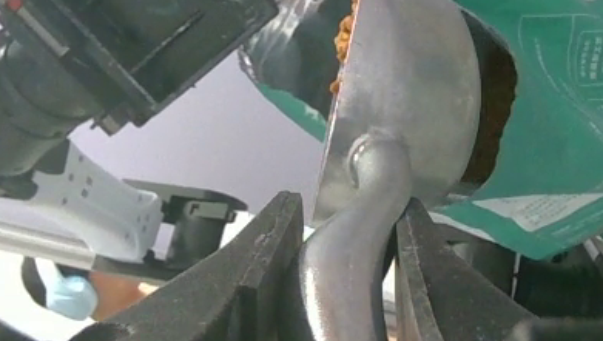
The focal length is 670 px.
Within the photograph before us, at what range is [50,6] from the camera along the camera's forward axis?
0.33 meters

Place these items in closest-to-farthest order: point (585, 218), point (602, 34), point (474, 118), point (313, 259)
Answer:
point (313, 259) → point (474, 118) → point (602, 34) → point (585, 218)

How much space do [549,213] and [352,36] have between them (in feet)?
0.70

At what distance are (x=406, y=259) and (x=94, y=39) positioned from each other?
0.27 meters

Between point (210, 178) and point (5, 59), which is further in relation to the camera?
point (210, 178)

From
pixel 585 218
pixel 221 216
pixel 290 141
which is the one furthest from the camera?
pixel 290 141

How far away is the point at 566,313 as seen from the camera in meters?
0.55

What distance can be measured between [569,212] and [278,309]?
0.929 feet

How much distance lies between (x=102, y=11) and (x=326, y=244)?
259 millimetres

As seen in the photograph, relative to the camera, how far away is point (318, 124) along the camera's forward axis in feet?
1.06

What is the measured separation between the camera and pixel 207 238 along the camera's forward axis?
648mm

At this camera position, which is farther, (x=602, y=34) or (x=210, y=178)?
(x=210, y=178)

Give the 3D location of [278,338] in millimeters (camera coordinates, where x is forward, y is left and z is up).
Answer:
(105, 3, -26)

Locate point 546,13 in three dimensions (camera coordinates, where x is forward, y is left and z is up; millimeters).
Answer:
(307, -118, 75)

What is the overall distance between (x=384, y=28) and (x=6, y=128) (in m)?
0.29

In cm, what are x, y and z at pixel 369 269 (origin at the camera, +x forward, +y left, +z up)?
(11.5, -1.2, -1.7)

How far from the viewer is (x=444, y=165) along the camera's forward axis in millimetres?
167

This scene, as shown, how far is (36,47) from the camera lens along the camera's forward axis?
13.21 inches

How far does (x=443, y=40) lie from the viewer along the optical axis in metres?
0.17

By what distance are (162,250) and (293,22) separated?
0.40 m

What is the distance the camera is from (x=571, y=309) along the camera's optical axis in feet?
1.81

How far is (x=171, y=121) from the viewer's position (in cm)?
84.8

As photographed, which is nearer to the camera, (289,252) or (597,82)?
(289,252)
